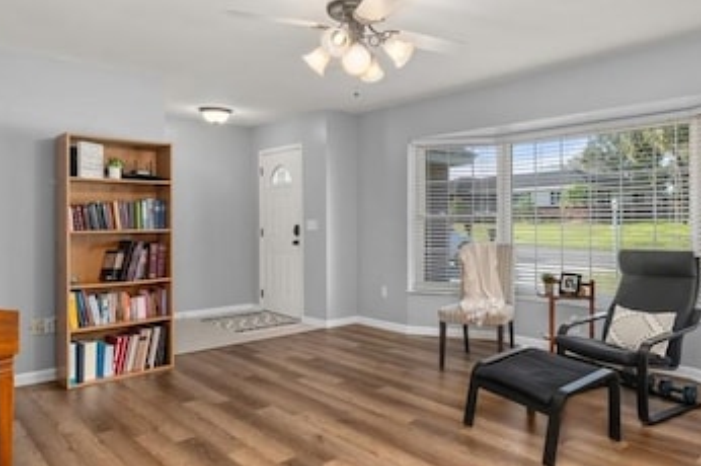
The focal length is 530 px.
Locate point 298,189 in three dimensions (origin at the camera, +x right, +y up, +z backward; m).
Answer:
(-0.55, 0.54, -6.67)

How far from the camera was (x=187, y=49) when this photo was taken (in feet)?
13.9

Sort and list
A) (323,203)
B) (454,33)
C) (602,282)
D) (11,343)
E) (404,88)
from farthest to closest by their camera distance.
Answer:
(323,203) → (404,88) → (602,282) → (454,33) → (11,343)

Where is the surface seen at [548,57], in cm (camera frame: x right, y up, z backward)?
(160, 141, -398)

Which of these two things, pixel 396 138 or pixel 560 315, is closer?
pixel 560 315

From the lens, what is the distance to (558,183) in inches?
179

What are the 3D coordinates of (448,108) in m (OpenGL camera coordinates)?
(1.05, 1.30, -5.34)

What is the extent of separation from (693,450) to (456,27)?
9.52 feet

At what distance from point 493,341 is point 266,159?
388cm

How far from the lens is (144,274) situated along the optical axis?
4778mm

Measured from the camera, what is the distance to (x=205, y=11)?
3.43 meters

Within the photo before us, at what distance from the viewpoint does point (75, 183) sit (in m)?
4.71

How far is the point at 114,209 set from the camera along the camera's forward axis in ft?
15.3

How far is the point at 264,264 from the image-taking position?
740 centimetres

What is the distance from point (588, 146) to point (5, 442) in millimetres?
4231

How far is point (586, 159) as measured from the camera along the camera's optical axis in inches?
169

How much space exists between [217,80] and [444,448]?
3770 millimetres

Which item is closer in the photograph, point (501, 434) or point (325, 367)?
point (501, 434)

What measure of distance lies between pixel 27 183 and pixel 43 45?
1051 mm

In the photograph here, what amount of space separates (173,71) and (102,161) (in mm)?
956

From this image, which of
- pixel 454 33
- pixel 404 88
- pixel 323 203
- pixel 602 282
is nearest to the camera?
pixel 454 33

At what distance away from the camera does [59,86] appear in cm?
471

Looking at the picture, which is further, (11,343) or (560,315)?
(560,315)
